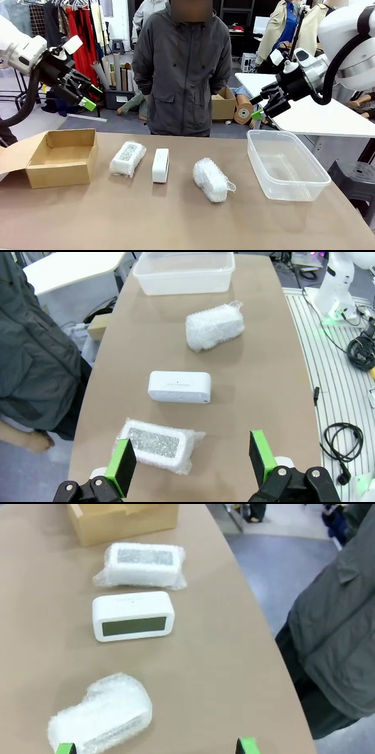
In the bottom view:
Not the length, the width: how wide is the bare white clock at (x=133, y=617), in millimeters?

81 mm

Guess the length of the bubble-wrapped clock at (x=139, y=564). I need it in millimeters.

151 mm

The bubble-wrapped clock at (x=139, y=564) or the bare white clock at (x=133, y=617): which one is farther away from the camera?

The bubble-wrapped clock

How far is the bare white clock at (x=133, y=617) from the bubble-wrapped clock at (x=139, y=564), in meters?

0.136 m

